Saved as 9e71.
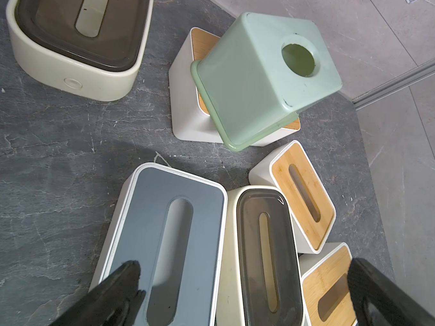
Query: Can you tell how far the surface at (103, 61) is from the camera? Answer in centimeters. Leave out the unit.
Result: 25.2
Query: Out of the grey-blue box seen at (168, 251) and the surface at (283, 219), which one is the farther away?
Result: surface at (283, 219)
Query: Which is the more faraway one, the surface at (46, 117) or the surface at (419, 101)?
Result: surface at (419, 101)
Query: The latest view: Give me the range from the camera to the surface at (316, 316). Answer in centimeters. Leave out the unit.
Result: 33.1
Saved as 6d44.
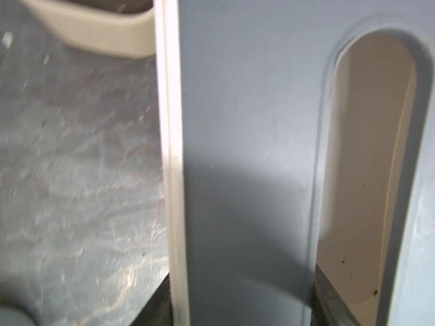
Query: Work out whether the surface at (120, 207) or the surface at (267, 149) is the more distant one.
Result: surface at (120, 207)
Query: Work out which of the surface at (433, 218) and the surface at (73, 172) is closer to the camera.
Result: surface at (433, 218)
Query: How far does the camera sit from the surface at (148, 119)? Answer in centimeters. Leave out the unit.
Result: 24.7
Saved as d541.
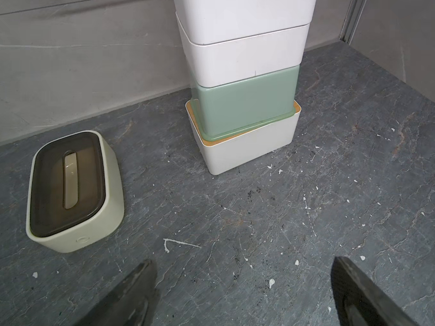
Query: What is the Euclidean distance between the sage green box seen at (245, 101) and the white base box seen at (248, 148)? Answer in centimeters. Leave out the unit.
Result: 10.7
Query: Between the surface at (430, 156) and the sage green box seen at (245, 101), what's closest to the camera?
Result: sage green box seen at (245, 101)
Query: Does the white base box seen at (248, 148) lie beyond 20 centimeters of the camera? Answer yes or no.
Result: Yes.
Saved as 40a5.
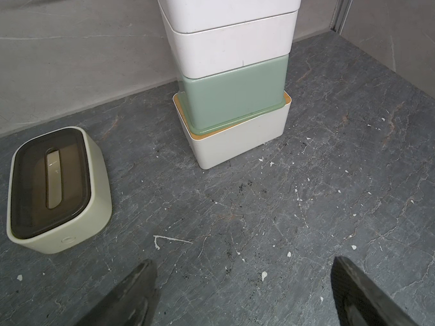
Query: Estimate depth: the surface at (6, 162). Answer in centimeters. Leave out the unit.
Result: 51.7
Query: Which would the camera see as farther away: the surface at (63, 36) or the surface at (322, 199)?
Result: surface at (63, 36)
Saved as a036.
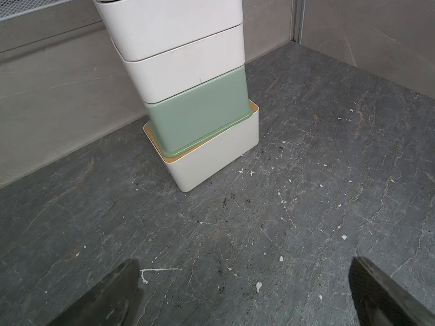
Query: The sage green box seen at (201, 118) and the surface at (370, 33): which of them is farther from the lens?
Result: surface at (370, 33)
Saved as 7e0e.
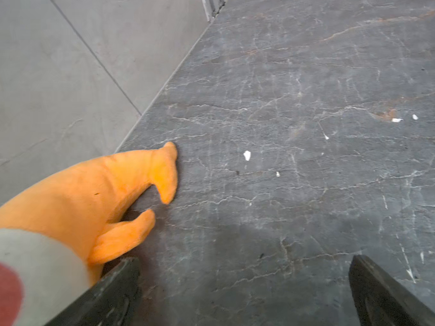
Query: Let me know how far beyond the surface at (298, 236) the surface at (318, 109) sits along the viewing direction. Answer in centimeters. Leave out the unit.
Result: 4.9
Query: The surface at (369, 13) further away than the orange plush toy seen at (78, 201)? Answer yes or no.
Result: Yes.
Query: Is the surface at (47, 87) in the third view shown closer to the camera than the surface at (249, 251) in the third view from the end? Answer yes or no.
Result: No.
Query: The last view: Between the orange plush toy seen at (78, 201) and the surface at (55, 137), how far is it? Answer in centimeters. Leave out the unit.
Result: 14.9
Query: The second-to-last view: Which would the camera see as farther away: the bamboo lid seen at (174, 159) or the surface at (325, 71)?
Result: surface at (325, 71)
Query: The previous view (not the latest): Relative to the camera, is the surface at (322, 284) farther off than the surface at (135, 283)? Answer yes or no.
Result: Yes.
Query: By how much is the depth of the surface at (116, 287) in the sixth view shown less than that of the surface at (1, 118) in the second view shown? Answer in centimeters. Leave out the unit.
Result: 14.3
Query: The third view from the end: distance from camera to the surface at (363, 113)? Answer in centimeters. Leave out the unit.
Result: 49.5
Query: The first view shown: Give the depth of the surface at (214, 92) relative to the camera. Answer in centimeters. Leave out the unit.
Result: 26.5
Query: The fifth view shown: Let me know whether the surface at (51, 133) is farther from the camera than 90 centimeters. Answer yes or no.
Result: No.
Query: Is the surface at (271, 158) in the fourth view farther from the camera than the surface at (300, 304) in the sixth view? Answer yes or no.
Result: Yes.
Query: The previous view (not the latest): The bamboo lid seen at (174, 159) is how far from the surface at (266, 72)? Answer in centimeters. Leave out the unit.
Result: 46.0
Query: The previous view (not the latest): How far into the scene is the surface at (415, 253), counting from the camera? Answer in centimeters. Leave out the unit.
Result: 30.5
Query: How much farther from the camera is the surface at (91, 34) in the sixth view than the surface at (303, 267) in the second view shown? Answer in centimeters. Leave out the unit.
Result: 20.5
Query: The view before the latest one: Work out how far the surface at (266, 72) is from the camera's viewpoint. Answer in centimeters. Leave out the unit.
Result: 67.8
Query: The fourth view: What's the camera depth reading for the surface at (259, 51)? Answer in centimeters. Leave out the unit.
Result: 30.0
